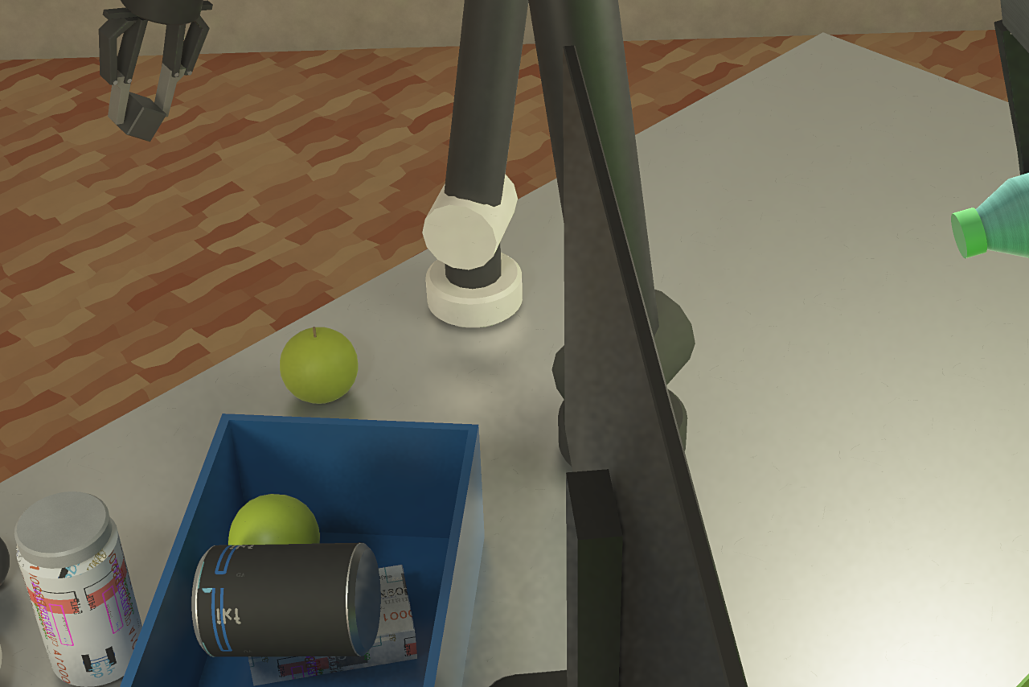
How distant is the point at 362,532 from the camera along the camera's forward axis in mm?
1235

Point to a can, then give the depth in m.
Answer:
(287, 600), 0.979 m

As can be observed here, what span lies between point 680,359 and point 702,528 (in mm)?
632

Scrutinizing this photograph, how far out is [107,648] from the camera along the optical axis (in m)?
1.10

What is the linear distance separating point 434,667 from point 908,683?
0.36 meters

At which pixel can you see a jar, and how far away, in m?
(79, 587), 1.054 m

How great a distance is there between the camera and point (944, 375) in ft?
4.54

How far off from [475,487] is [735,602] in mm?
220

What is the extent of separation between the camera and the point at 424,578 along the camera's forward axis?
3.923 feet

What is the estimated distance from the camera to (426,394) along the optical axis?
54.30 inches

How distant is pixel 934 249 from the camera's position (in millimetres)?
1541

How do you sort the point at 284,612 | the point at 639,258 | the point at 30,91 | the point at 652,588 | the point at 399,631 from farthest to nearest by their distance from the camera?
the point at 30,91 → the point at 639,258 → the point at 399,631 → the point at 284,612 → the point at 652,588

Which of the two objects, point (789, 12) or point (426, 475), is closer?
point (426, 475)

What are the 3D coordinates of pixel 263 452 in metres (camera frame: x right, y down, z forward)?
(-0.196, 0.085, 1.191)

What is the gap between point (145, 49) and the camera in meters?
3.44

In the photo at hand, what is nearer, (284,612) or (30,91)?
(284,612)

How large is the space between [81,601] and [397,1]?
2.50m

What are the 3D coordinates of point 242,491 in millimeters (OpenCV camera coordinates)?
(-218, 119, 1220)

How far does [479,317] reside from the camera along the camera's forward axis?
144.4cm
